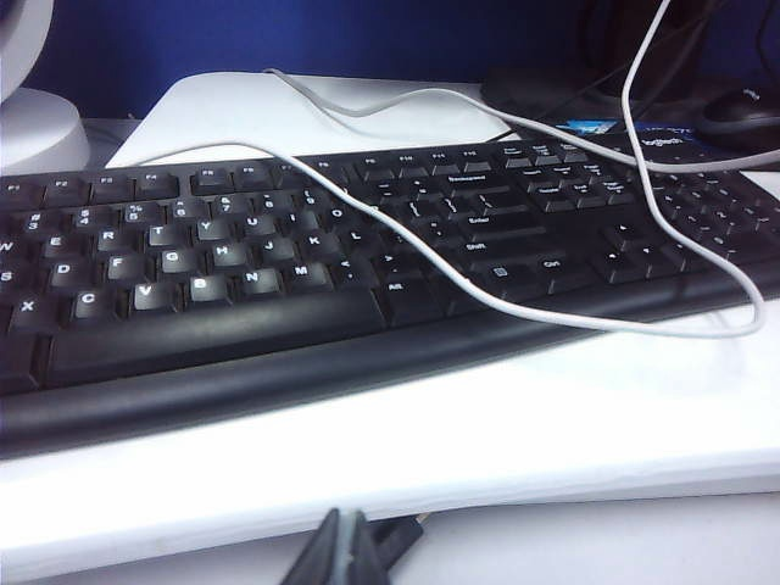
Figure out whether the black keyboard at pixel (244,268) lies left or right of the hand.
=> Left
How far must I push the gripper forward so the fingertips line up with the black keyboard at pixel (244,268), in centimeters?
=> 13 centimetres
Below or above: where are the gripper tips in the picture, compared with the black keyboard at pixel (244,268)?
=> Below
